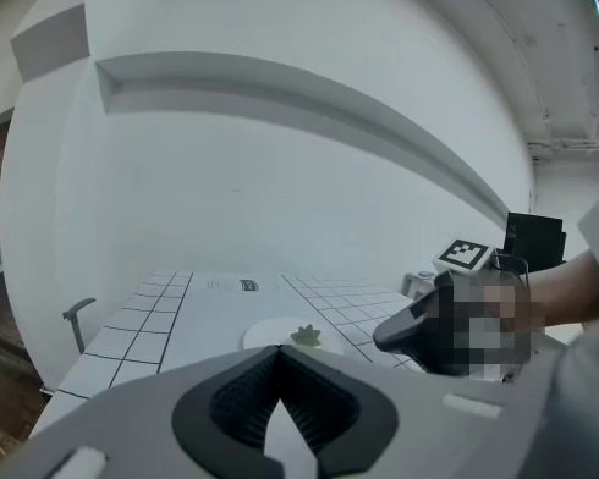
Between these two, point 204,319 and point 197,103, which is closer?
point 204,319

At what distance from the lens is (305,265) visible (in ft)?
2.491

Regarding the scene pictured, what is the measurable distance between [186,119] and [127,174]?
0.286 meters

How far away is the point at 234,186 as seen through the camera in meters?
0.626

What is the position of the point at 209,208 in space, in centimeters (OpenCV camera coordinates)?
(-31.4, -11.5, 60.5)

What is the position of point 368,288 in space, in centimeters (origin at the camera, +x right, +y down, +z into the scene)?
(24.5, 17.0, 61.9)

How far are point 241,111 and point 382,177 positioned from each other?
0.668 m

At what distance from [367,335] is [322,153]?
26.41 inches

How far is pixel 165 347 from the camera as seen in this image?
192mm

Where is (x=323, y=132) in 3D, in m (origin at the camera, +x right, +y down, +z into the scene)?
(0.102, -0.440, 0.715)

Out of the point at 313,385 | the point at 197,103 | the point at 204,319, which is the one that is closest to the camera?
the point at 313,385

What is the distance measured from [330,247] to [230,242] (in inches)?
16.26

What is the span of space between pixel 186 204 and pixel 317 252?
1.760 feet

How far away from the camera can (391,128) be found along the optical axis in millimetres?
793

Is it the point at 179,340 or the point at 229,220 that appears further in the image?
the point at 229,220

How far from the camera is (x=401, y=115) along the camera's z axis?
0.667m

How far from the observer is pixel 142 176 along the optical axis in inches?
19.94

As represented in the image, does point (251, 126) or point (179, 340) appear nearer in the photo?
point (179, 340)

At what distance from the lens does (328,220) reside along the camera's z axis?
2.525ft

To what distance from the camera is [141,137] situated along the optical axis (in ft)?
1.590

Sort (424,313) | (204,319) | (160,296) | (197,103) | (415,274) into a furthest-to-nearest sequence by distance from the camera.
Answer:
(415,274) → (197,103) → (160,296) → (204,319) → (424,313)

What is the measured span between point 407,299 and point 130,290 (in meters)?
1.006

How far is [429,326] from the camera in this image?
187 millimetres
